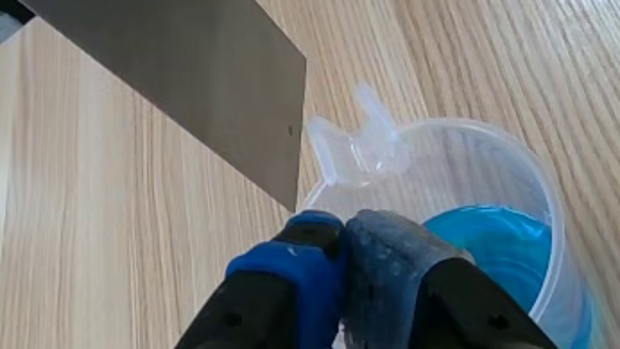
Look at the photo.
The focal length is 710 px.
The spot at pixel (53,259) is 0 centimeters above the table.
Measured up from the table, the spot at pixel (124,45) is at 21 centimeters.
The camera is 27 centimeters above the table.
